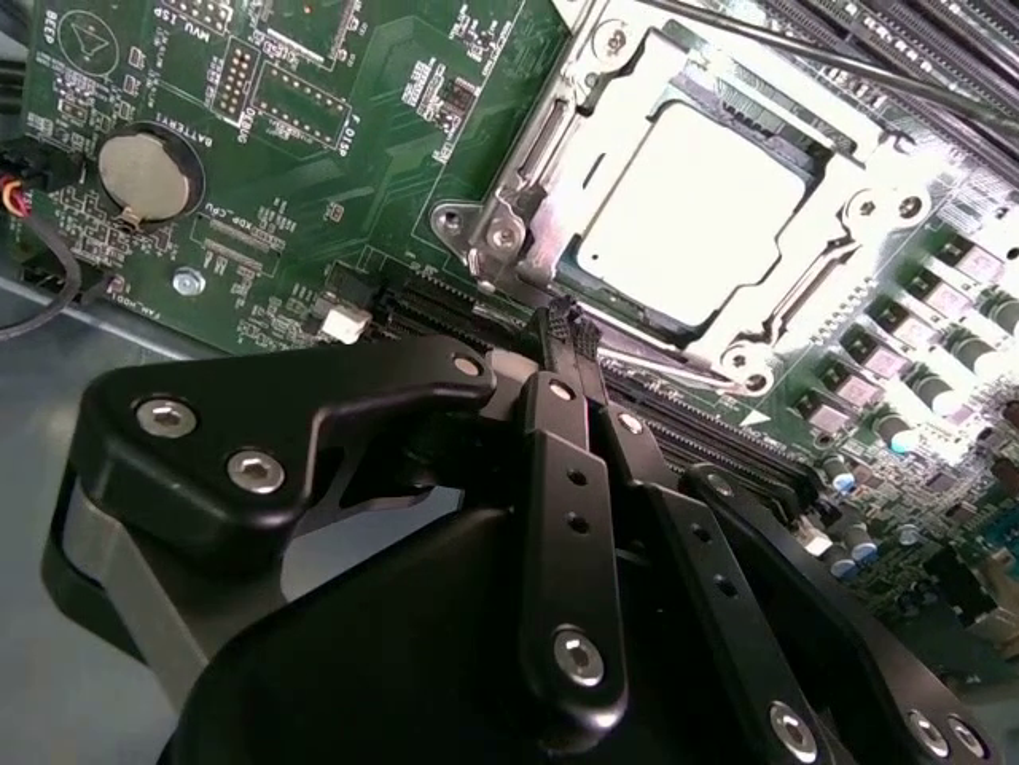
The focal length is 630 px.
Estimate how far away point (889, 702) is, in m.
0.080
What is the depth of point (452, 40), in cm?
13.2
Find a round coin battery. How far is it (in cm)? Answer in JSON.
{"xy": [140, 169], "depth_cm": 14.1}
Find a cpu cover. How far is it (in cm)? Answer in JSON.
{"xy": [542, 160], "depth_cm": 13.8}
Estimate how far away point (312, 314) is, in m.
0.165
